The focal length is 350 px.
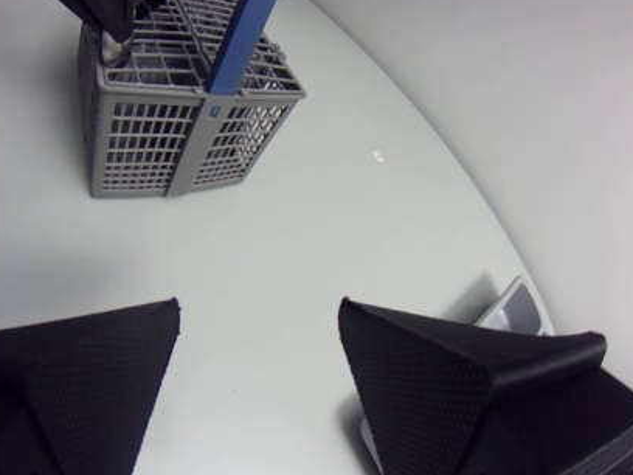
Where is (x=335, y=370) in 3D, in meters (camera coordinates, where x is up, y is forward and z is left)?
(-0.113, 0.287, -0.019)

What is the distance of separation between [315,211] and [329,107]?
8.17 inches

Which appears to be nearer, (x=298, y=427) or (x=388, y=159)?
(x=298, y=427)

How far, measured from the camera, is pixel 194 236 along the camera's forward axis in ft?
0.902

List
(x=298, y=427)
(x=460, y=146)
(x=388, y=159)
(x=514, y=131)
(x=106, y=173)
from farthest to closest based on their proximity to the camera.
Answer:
(x=460, y=146), (x=514, y=131), (x=388, y=159), (x=298, y=427), (x=106, y=173)

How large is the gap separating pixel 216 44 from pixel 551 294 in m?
0.736

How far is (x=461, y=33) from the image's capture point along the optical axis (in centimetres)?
57.6

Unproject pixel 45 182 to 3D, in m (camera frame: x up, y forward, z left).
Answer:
(0.042, 0.217, 0.212)

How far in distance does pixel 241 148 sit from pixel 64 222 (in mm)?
153

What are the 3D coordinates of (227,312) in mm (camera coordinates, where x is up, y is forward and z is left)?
(-58, 260, 67)

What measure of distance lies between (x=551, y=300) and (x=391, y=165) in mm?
469

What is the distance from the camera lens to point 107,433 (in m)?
0.058

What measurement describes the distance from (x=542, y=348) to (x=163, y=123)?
22.5 cm

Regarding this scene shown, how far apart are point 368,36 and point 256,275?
67.1 cm

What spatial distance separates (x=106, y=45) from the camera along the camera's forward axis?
148mm

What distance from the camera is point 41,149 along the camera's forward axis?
0.225 metres

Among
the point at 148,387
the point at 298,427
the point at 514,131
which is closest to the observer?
the point at 148,387

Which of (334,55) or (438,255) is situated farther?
(334,55)

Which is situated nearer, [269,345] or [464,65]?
[269,345]

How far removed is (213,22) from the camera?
0.786 ft

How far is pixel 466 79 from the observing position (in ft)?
2.004

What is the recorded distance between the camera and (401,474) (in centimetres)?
7.3

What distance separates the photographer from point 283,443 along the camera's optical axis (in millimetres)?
230
